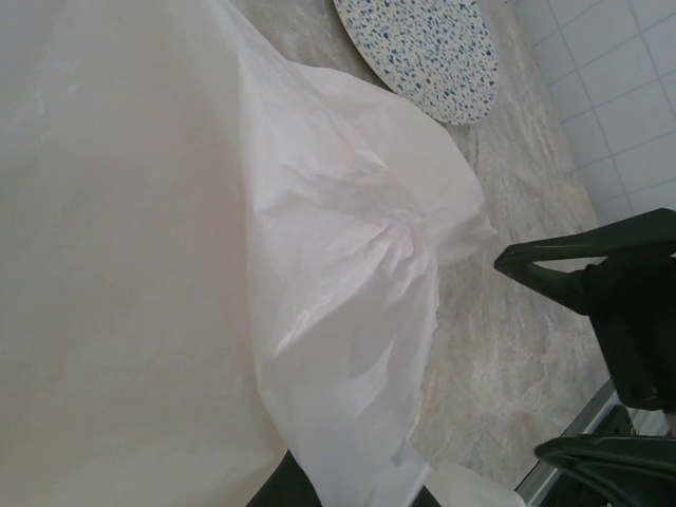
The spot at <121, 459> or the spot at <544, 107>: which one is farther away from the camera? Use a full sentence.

Between the spot at <544, 107> and the spot at <121, 459>, the one that lies farther from the camera is the spot at <544, 107>.

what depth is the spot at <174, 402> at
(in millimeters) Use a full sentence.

The range from the camera to the spot at <174, 402> is 237 mm.

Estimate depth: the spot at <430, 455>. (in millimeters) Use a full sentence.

The spot at <430, 455> is at a depth of 335 mm.

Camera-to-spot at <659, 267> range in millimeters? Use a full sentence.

As far as I can tell, the spot at <659, 267> is 189 mm from the camera.

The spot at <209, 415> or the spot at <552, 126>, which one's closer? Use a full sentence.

Measured from the camera, the closer of the spot at <552, 126> and the spot at <209, 415> is the spot at <209, 415>.

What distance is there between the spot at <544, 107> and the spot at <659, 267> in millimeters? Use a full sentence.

The real-world distance between the spot at <544, 107> and the spot at <659, 267> is approximately 490 mm.

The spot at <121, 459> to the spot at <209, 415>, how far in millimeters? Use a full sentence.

distance from the spot at <121, 459> to the spot at <209, 415> is roughly 50 mm

